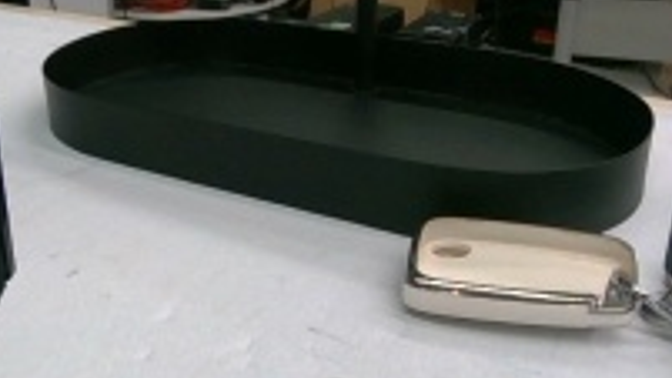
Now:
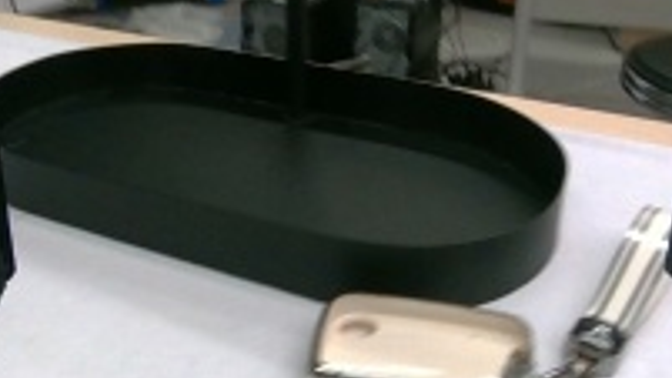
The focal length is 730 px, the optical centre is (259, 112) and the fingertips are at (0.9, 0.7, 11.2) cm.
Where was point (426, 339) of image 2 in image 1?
[524, 259]
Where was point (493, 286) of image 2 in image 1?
[584, 222]
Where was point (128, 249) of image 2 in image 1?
[206, 190]
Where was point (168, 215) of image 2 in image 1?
[250, 151]
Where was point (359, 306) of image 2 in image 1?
[450, 231]
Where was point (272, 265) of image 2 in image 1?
[356, 202]
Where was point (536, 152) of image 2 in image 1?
[615, 114]
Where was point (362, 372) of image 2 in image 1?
[463, 282]
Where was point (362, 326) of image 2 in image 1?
[456, 250]
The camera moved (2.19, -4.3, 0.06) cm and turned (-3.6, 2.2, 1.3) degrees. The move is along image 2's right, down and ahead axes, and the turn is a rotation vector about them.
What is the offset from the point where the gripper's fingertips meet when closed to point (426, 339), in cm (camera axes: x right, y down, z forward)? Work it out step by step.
Same point in image 1: (524, 259)
Lens distortion: small
Corrected for the turn = (524, 259) rotated by (3.6, -2.2, -1.3) degrees = (493, 205)
Shift in y = 205 - 339 = -134 px
Pixels from centre = 205 - 112 = 93 px
Depth = (focal length × move down - pixels from centre × move ahead) / shift = (730 × (-4.3) - 93 × 0.06) / (-134) = (-3139 - 5.58) / (-134) = -3144.58 / (-134) = 23.5 cm
Right of the camera = (x - centre x) × depth / focal length = (426 - 259) × 23.5 / 730 = 5.4 cm
Down from the camera = (y - centre y) × depth / focal length = (339 - 112) × 23.5 / 730 = 7.3 cm
Offset = (right, down, depth) - fingertips = (5.4, 7.3, 23.5) - (0.9, 0.7, 11.2) = (4.5, 6.6, 12.3) cm
Between the fingers? no
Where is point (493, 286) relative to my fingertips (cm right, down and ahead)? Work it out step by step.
Same point in image 1: (584, 222)
Lens distortion: small
Corrected for the turn = (584, 222) rotated by (3.6, -2.2, -1.3) degrees = (551, 167)
Shift in y = 167 - 286 = -119 px
Pixels from centre = 167 - 112 = 55 px
Depth = (focal length × move down - pixels from centre × move ahead) / shift = (730 × (-4.3) - 55 × 0.06) / (-119) = (-3139 - 3.3) / (-119) = -3142.3 / (-119) = 26.4 cm
Right of the camera = (x - centre x) × depth / focal length = (493 - 259) × 26.4 / 730 = 8.5 cm
Down from the camera = (y - centre y) × depth / focal length = (286 - 112) × 26.4 / 730 = 6.3 cm
Offset = (right, down, depth) - fingertips = (8.5, 6.3, 26.4) - (0.9, 0.7, 11.2) = (7.6, 5.6, 15.2) cm
Between the fingers? no
